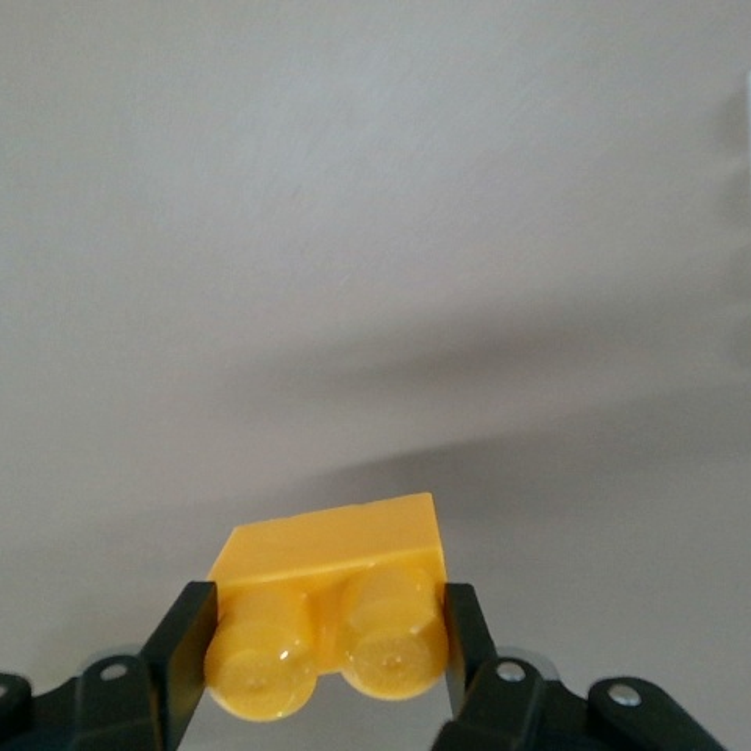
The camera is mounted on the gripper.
From where the picture was taken, the yellow block is about 15.5 centimetres away.
The estimated width of the yellow block is 5.5 centimetres.
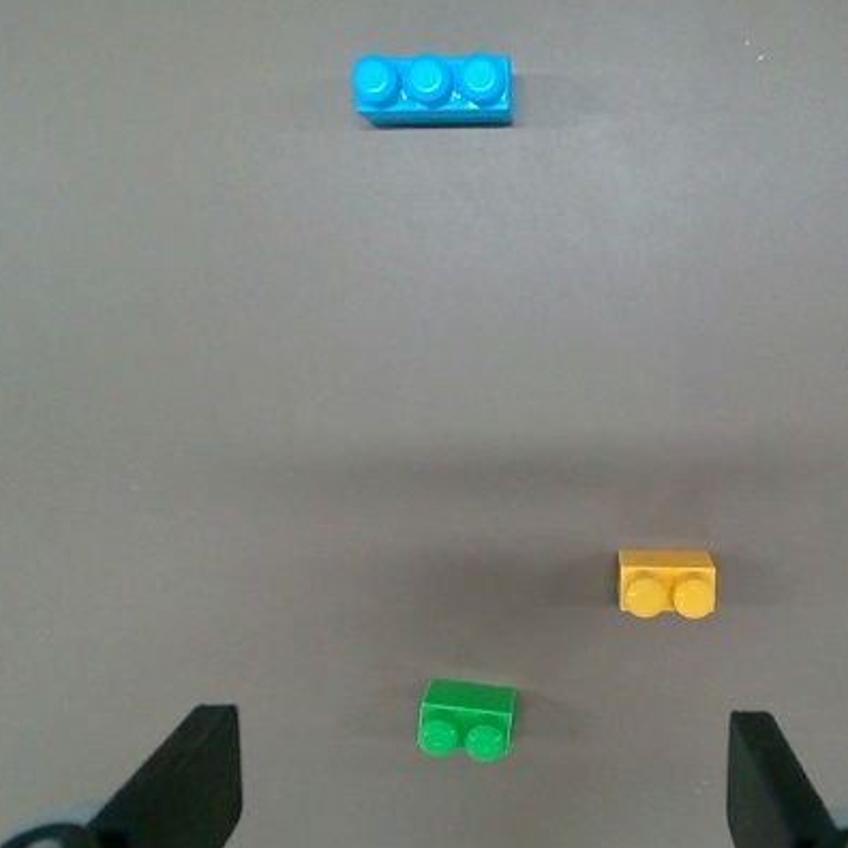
From where the picture was taken, the block at pixel <427, 88> is about 49.2 centimetres away.
The estimated width of the green brick is 6.1 centimetres.
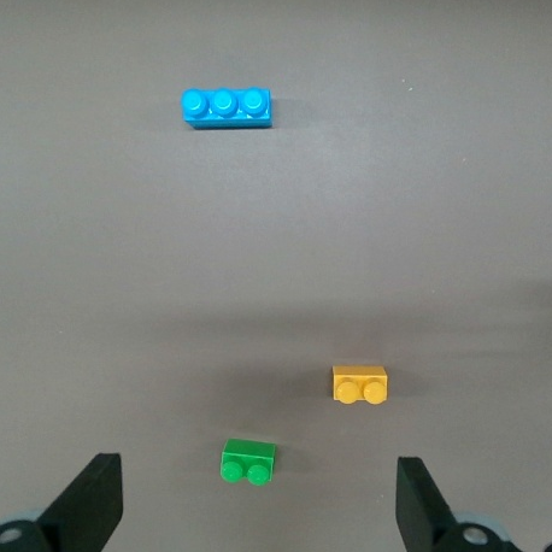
From where the picture was taken, the yellow block is about 54.5 centimetres away.
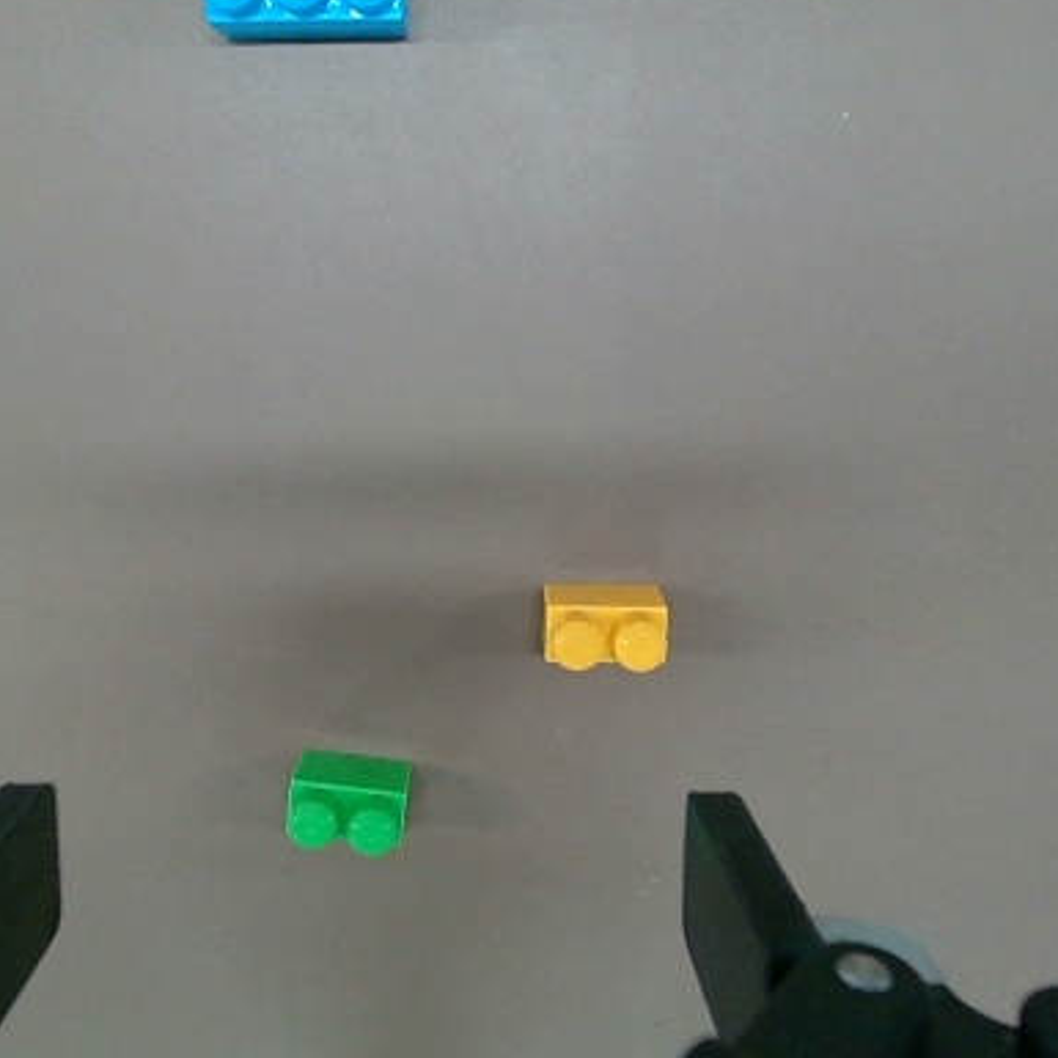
From where the picture was taken, the green brick is about 56.4 centimetres away.
